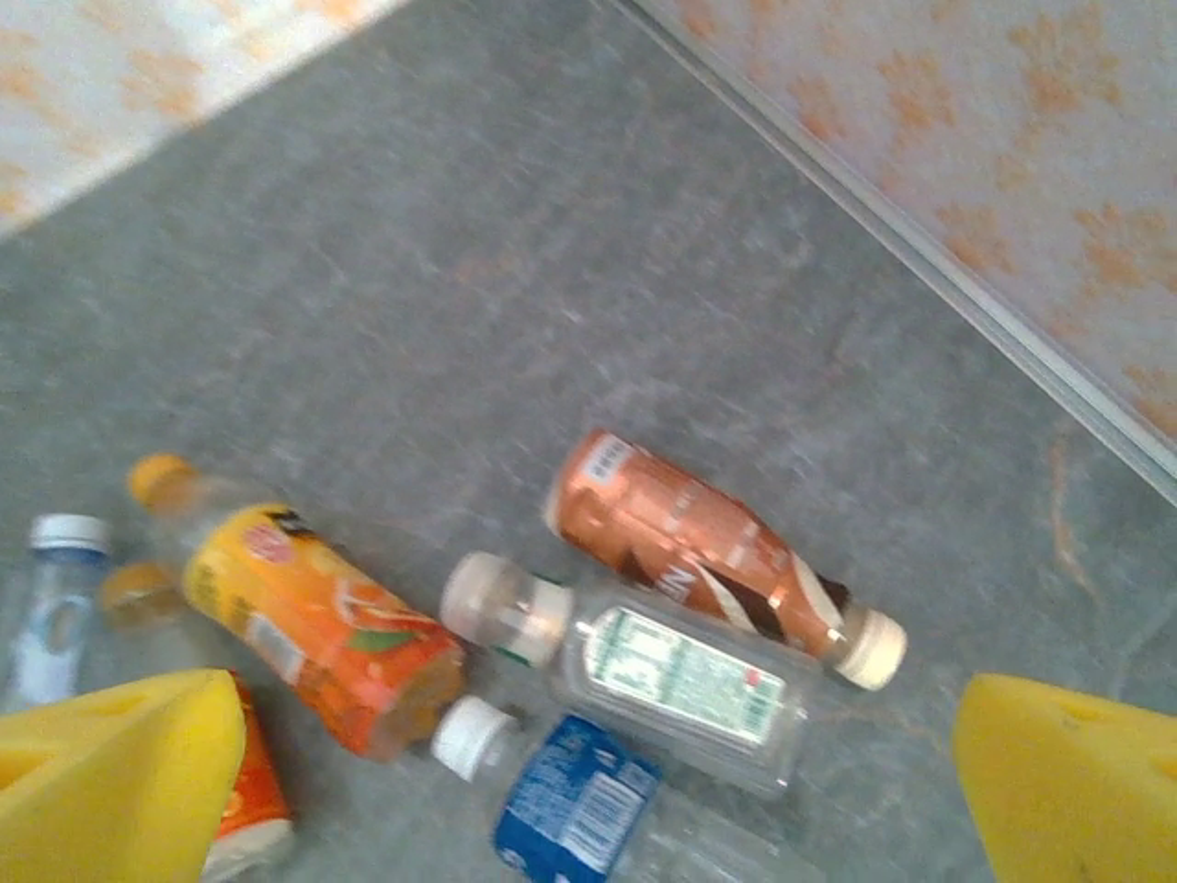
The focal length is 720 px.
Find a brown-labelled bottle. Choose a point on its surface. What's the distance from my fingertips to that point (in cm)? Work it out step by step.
Where the fingertips would meet: pixel (598, 706), depth ≈ 9.3 cm
Brown-labelled bottle: pixel (622, 504), depth ≈ 31.0 cm
Forward = object depth − fingertip depth = 31.0 − 9.3 = 21.7 cm
Right of the fingertips ≈ 1.1 cm
Down from the fingertips ≈ -0.5 cm
Straight-line distance = √(forward² + right² + down²) = √(21.7² + 1.1² + (-0.5)²) = 21.7 cm
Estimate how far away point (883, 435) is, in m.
0.37
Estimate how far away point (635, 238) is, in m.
0.44
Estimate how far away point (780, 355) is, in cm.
39.4
